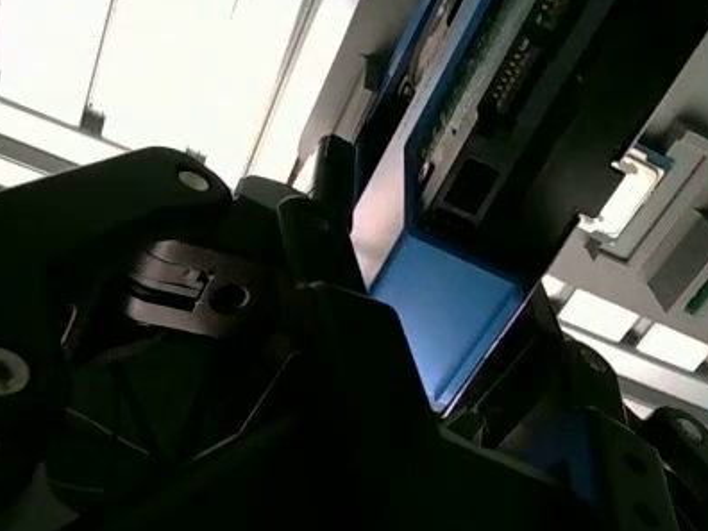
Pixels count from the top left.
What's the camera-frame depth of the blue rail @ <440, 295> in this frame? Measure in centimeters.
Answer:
about 11.2cm
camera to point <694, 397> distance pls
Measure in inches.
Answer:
about 12.7in
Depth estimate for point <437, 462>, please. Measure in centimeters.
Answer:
about 7.6cm
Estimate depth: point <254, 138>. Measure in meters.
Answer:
about 0.266m
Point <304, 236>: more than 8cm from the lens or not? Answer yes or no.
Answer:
yes
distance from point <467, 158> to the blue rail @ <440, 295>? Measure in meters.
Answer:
about 0.022m
